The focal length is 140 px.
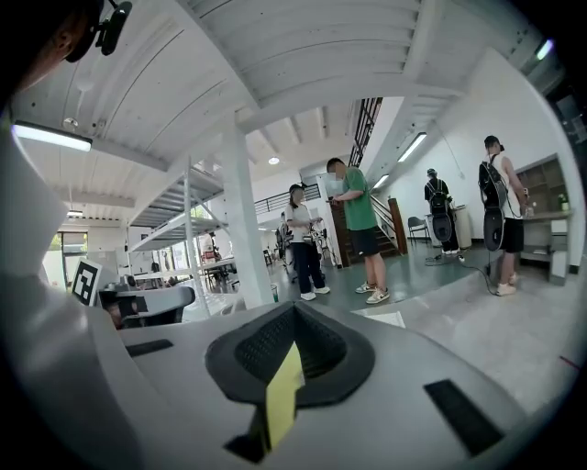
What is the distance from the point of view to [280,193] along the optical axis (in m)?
7.517

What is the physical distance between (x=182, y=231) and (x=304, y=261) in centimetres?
148.9

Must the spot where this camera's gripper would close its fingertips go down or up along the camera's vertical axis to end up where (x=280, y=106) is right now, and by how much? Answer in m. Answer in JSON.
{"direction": "up", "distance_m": 1.570}

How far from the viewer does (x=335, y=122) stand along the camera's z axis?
5801mm

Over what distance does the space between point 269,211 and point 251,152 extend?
326.7 centimetres

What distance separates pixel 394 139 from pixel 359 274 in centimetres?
284.9

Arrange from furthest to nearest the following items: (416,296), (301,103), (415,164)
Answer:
(415,164)
(301,103)
(416,296)

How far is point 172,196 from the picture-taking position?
1.273 metres

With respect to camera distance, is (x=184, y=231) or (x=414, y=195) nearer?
(x=184, y=231)

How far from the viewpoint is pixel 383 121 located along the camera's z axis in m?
1.863

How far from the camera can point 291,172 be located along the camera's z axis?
7.434 metres

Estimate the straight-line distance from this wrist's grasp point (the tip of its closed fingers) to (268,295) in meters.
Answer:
1.460

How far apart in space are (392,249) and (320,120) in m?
6.383

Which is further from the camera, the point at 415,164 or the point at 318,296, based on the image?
the point at 415,164

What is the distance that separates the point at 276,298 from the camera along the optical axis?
66.17 inches

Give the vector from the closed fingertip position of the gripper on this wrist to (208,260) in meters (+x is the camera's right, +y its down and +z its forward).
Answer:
(-0.787, 0.201, 1.057)

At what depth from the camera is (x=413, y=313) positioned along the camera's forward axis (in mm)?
1003

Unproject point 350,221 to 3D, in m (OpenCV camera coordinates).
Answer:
(0.602, -0.120, 1.414)

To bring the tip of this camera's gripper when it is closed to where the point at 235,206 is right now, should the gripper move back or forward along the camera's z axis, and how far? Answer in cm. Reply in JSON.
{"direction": "forward", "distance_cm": 123.4}

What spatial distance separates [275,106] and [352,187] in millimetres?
1327

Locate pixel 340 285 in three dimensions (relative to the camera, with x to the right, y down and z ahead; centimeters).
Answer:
(70.2, 78.6, 196.9)

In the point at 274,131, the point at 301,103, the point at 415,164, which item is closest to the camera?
the point at 301,103

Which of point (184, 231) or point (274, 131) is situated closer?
point (184, 231)

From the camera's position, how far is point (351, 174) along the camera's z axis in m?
1.336

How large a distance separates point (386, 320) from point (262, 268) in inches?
50.44

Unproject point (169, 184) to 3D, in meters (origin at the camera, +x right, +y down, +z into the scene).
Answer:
(-1.219, -0.478, 1.046)

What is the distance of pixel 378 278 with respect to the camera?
4.225ft
